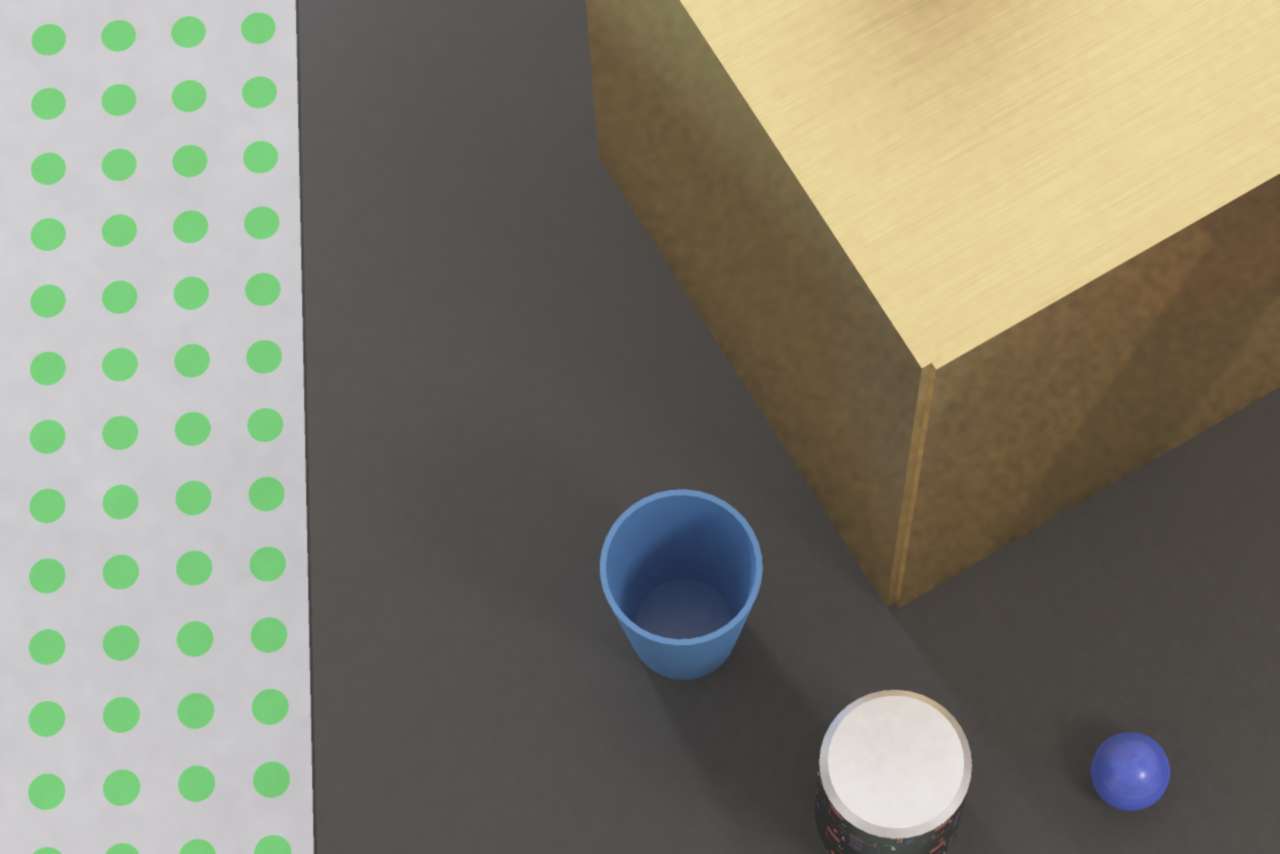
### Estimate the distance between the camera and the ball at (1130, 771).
About 6.1 feet.

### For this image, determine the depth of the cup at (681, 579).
About 6.3 feet.

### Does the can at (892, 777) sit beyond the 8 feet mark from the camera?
No.

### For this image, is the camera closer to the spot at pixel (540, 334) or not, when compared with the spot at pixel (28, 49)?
Yes.

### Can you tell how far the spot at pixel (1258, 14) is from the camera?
About 5.4 feet.

